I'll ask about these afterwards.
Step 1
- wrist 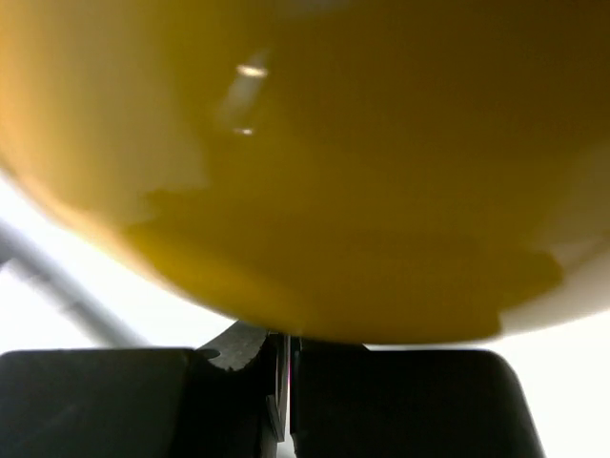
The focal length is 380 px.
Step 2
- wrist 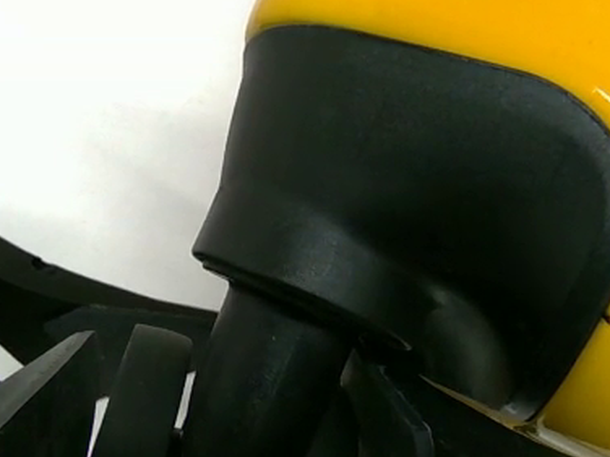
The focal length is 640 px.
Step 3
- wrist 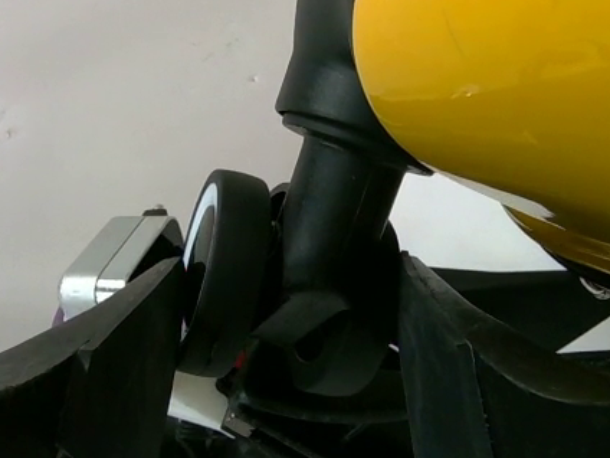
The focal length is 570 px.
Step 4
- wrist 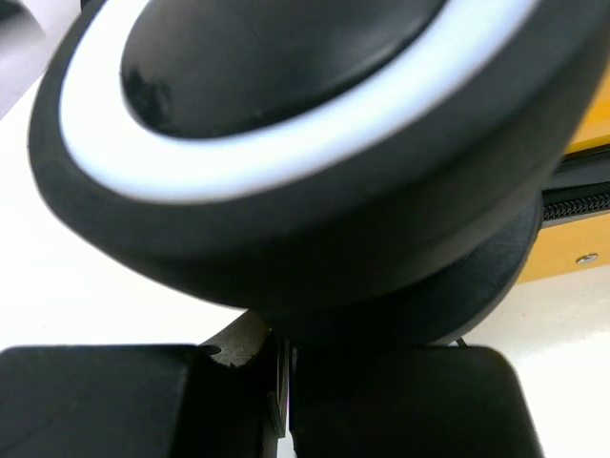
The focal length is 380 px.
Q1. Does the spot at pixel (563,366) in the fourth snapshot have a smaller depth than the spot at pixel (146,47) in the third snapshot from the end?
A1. yes

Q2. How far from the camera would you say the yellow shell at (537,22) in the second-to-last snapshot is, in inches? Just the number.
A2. 3.1

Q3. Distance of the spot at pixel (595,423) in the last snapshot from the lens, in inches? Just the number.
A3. 7.1

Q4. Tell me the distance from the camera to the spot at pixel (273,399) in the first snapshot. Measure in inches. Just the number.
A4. 1.9

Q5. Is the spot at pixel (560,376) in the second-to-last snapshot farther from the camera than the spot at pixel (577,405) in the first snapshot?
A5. no

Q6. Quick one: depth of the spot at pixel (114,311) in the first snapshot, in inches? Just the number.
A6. 10.8

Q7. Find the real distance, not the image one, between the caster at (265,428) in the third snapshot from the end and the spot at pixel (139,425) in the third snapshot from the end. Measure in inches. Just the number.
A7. 1.0

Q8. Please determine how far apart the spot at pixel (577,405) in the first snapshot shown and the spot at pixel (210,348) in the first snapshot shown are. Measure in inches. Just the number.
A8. 7.9

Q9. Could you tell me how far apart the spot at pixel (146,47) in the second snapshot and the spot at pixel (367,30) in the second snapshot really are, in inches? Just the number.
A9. 12.0

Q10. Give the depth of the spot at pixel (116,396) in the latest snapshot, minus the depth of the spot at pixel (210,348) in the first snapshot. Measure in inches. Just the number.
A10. -1.9

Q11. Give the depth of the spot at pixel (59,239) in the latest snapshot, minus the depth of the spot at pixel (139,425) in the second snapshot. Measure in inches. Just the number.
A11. 10.1

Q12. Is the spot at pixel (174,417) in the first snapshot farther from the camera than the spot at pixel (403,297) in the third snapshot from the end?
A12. no

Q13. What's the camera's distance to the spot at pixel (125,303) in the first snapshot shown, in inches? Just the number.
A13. 10.7

